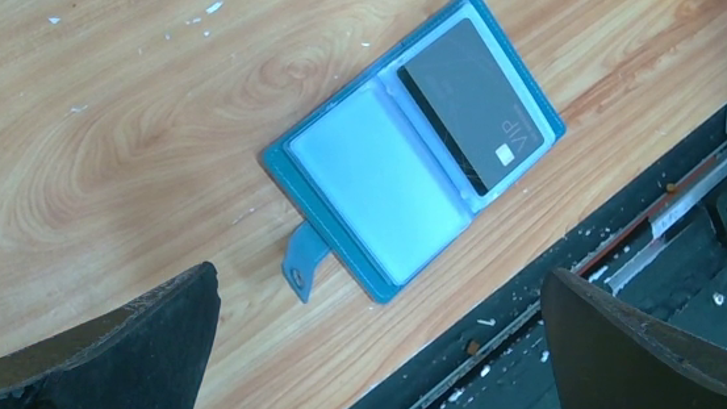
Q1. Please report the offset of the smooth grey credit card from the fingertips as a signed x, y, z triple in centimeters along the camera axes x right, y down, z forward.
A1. (3.9, -9.2, 16.1)

